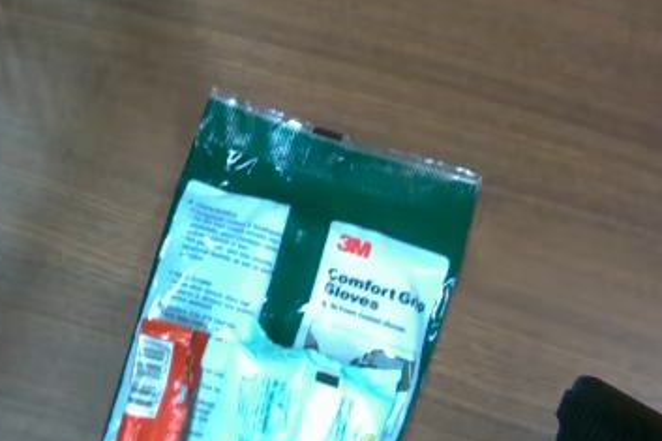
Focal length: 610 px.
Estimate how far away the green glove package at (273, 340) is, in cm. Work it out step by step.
Real size ≈ 13.6 cm
Opposite edges: (145, 301), (419, 385)
Size in the image = √((419 - 145)² + (385 - 301)²) = 287 px
Depth = focal length × real size / size in the image = 610 × 13.6 / 287 = 28.9 cm
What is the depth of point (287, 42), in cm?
31.9
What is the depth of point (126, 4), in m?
0.319
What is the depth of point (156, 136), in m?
0.307
